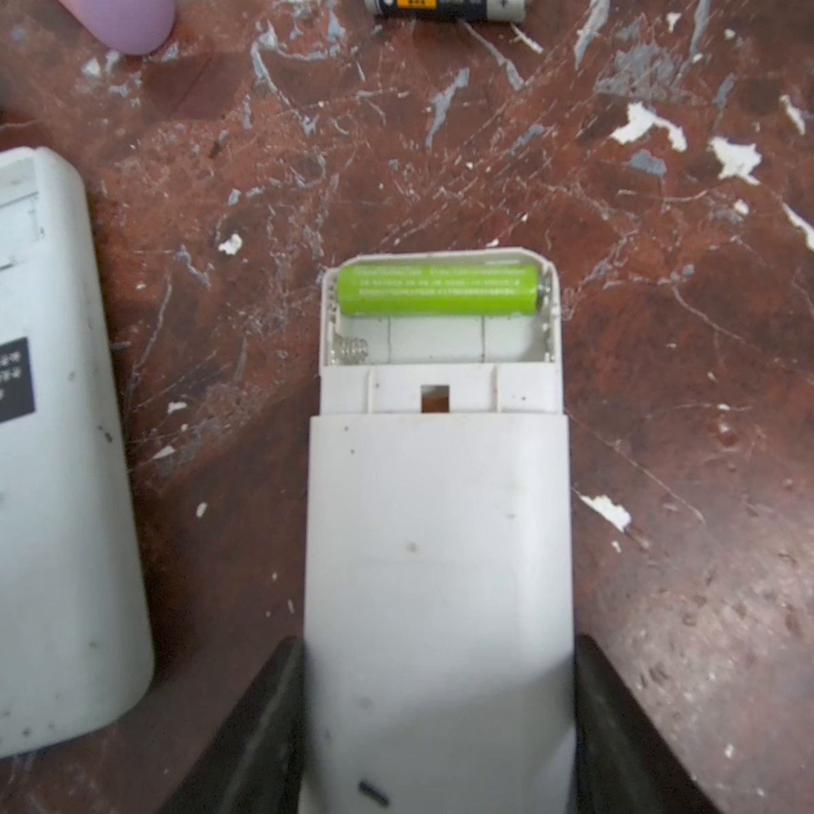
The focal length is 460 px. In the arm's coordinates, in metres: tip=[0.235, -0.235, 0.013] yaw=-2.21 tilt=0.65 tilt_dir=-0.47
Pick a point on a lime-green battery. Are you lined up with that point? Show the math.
Lime-green battery: pixel (398, 289)
Where the gripper would land if lowered vertically: (439, 669)
Gap right in the picture ≈ -0.008 m
Gap up in the picture ≈ 0.074 m
Picture right, in the arm's axes = (cos(yaw), sin(yaw)) = (cos(-2.21), sin(-2.21)) = (-0.597, -0.803)
Picture up, in the arm's axes = (-sin(yaw), cos(yaw)) = (0.803, -0.597)
Move = gap right × picture right + gap up × picture up = -0.008 × (-0.597, -0.803) + 0.074 × (0.803, -0.597) = (0.064, -0.038) m
New position = tip + move = (0.235, -0.235) + (0.064, -0.038) = (0.299, -0.273) m
Distance to move = √(0.064² + (-0.038)²) = 0.074 m
Lined up (within 0.02 m)? 0.074 ≥ 0.02, so no
